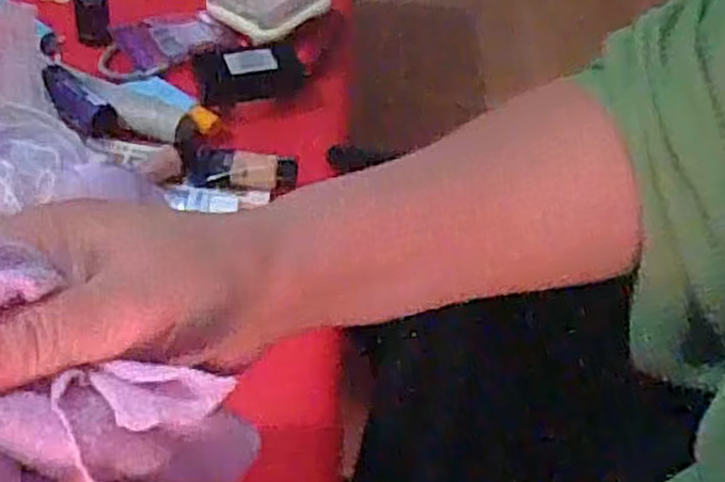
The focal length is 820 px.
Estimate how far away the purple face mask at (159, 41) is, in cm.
57.1
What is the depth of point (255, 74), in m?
0.522
